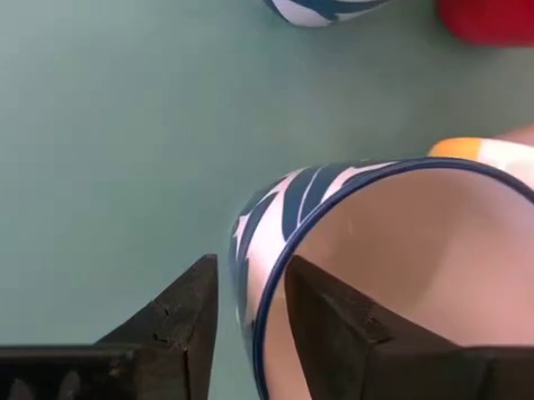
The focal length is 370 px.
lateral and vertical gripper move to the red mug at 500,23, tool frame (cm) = right 11.0 and up 7.6
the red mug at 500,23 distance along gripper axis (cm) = 7.5
